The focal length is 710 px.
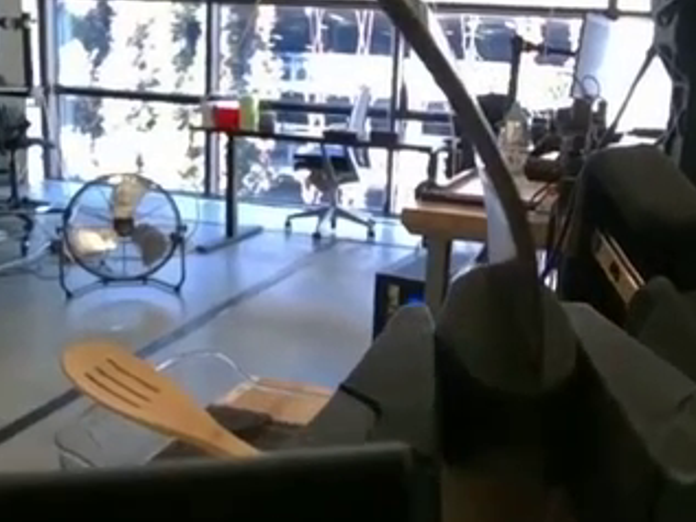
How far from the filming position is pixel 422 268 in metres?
2.412

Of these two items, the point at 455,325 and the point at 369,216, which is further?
the point at 369,216

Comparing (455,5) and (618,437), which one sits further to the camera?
(455,5)

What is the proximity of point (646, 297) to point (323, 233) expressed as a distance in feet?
15.063

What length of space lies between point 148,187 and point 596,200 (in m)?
3.868

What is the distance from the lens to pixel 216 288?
12.355 ft

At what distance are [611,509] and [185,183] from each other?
5017mm

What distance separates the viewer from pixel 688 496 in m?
0.062

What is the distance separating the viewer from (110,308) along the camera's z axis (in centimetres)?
351.0

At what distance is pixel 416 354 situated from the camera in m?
0.088

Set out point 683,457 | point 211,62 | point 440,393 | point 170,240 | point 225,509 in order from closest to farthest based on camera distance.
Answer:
1. point 225,509
2. point 683,457
3. point 440,393
4. point 170,240
5. point 211,62

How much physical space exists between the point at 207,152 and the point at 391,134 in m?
1.301

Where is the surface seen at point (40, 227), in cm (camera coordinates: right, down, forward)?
(-172.6, -20.2, 427.0)

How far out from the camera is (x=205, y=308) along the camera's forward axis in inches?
137.47

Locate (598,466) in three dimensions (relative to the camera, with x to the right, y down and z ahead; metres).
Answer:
(0.031, 0.025, 0.086)

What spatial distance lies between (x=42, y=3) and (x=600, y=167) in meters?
5.612

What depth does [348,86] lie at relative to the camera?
453.1cm

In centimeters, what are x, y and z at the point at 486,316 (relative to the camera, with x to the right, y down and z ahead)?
(1.9, 0.7, 9.5)

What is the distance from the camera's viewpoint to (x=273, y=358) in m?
2.941

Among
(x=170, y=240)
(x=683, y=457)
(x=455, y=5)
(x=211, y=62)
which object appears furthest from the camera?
(x=211, y=62)

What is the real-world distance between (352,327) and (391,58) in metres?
1.982

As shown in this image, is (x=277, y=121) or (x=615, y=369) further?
(x=277, y=121)

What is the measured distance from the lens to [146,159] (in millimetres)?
5000
